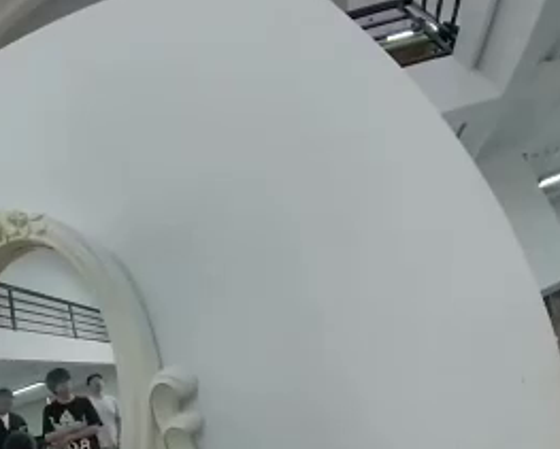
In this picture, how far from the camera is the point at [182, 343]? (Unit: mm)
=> 412 millimeters
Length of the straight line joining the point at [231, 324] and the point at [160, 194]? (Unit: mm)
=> 245 millimeters
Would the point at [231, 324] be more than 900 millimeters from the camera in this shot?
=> no
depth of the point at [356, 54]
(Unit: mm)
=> 617 millimeters
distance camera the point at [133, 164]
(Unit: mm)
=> 546 millimeters
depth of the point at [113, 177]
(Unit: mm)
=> 540 millimeters
